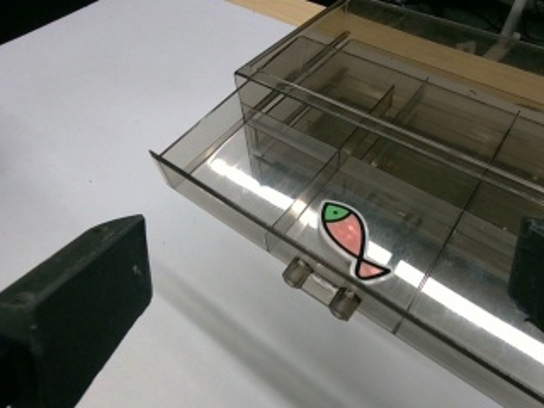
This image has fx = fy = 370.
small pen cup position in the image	Not visible
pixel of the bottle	No bottle in view
point [63, 46] depth value (centimeters)	45.5
